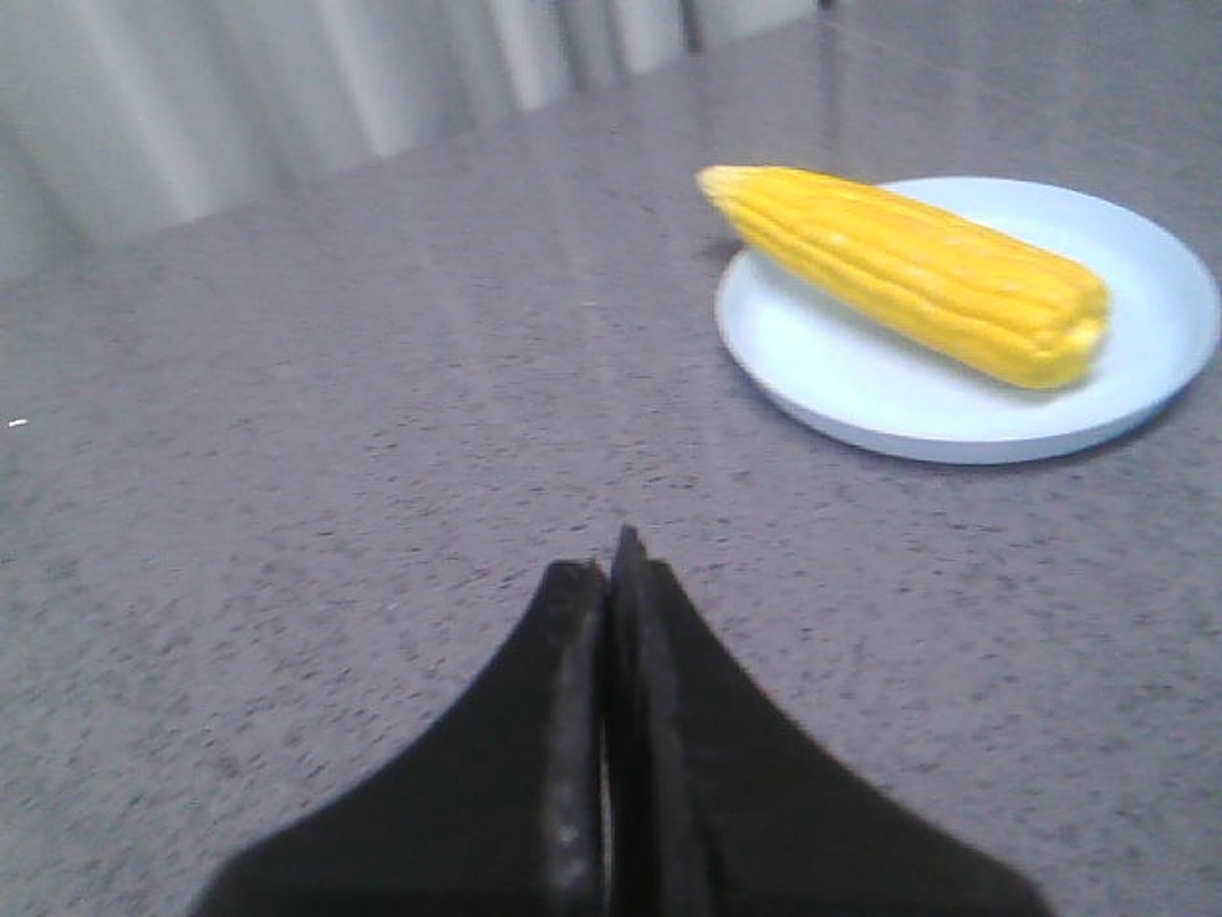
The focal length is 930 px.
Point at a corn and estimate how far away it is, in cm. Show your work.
Pixel: (990, 300)
Opposite edges: (876, 320), (922, 202)
Span in the image = sqrt((922 - 876)**2 + (320 - 202)**2) = 127 px
Physical span ~ 4.8 cm
Distance from the camera = focal length * physical span / span in the image = 930 * 4.8 / 127 = 35.1 cm
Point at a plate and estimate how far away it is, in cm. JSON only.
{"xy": [842, 373], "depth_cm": 37.2}
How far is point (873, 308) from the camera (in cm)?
36.6
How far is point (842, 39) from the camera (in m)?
0.660
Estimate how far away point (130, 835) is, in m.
0.272
